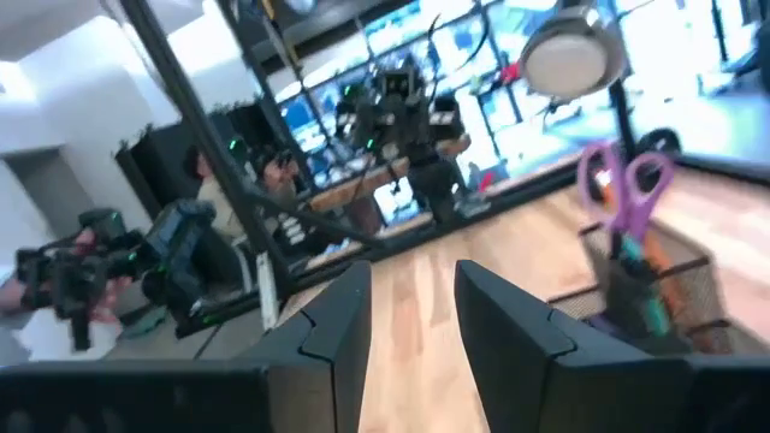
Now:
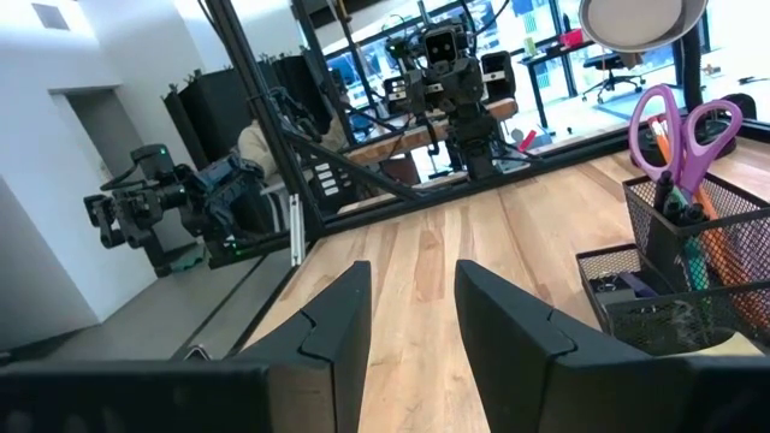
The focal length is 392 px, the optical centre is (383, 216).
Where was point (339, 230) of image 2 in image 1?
[311, 285]
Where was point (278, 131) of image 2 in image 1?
[237, 187]
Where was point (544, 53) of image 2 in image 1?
[489, 86]
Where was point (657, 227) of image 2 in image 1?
[615, 277]
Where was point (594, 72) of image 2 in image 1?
[537, 99]
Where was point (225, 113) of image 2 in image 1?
[181, 168]
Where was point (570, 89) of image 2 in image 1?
[517, 116]
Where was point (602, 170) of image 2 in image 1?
[557, 205]
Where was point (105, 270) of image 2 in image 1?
[54, 343]
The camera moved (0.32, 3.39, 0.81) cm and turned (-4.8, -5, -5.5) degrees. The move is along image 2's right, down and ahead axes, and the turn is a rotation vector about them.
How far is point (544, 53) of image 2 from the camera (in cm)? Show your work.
Match in image 1: (489, 86)
Lens distortion: small
Corrected for the turn = (489, 86) rotated by (4.8, 5, 5.5) degrees = (545, 57)
Parallax in y = 57 - 53 = 4 px, too small to triangulate
Estimated depth ≈ 385.8 cm
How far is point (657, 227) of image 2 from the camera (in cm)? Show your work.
Match in image 1: (615, 277)
Lens distortion: small
Corrected for the turn = (615, 277) rotated by (4.8, 5, 5.5) degrees = (655, 271)
Parallax in y = 271 - 227 = 44 px
Pixels from centre = 271 - 216 = 55 px
Depth = (focal length * move down - pixels from centre * move ahead) / parallax = (392 * 3.39 - 55 * 0.81) / 44 = (1328.88 - 44.55) / 44 = 1284.33 / 44 = 29.2 cm
